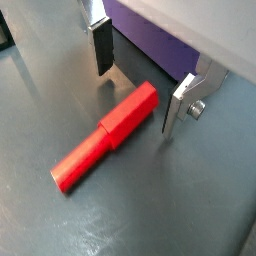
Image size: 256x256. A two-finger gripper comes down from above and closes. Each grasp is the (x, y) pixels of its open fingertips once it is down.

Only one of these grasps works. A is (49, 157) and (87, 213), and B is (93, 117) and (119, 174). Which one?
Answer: B

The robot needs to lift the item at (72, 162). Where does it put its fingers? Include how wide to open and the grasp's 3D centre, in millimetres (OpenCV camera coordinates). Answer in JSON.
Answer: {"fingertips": [[97, 119], [128, 161]], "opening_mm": 43, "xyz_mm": [-12, 7, 134]}

